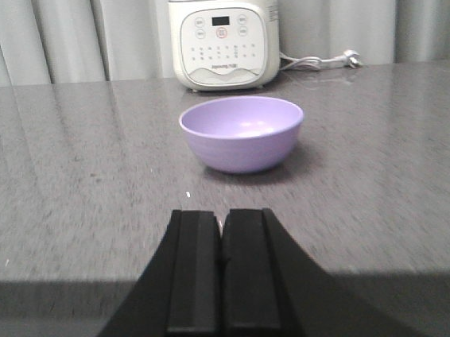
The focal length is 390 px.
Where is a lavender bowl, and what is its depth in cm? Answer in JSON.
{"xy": [269, 120], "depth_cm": 46.4}
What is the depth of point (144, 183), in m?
0.414
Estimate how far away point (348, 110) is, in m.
0.575
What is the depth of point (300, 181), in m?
0.389
